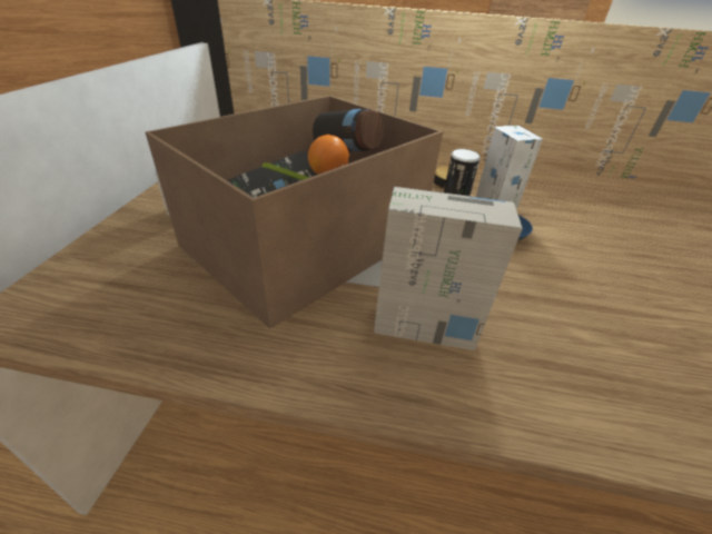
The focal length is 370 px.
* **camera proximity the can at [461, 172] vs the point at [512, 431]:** point at [512, 431]
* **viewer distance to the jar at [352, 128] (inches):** 25.8
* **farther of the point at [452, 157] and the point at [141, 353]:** point at [452, 157]
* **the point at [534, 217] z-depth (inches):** 34.9
